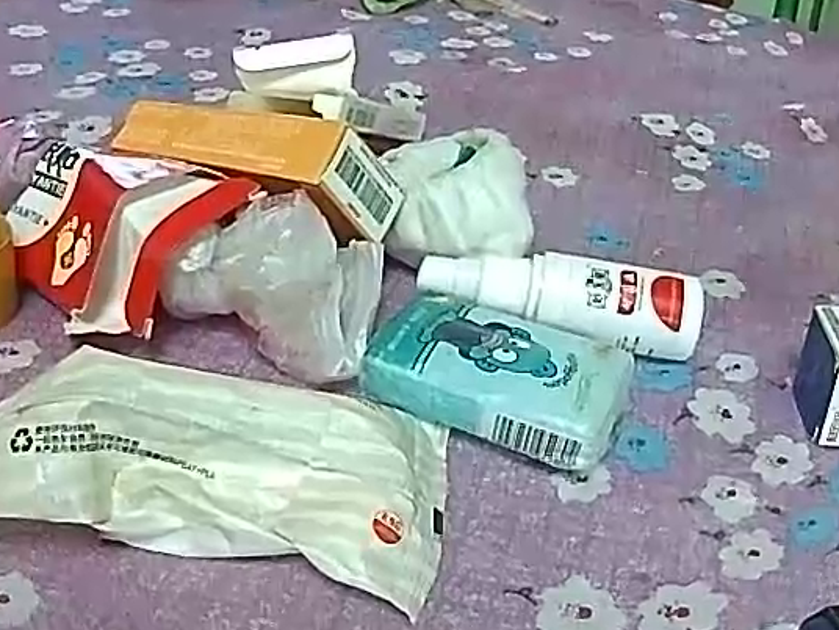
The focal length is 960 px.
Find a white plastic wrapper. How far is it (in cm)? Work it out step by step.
Pixel: (207, 464)
Edge pixels: (189, 558), (229, 376)
Apparent size = sqrt((229 - 189)^2 + (558 - 376)^2) = 186 px
Actual size: about 4.8 cm
Depth = focal length * actual size / apparent size = 960 * 4.8 / 186 = 24.8 cm
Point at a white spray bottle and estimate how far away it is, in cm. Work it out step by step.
Pixel: (567, 300)
Edge pixels: (419, 267), (701, 323)
Apparent size = sqrt((701 - 419)^2 + (323 - 267)^2) = 288 px
Actual size: about 10.0 cm
Depth = focal length * actual size / apparent size = 960 * 10.0 / 288 = 33.3 cm
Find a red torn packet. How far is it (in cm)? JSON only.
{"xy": [136, 229], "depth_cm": 29.7}
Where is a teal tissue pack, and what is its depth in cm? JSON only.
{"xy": [504, 386], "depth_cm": 27.5}
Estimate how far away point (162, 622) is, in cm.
21.9
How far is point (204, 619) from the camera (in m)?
0.22
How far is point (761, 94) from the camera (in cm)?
61.9
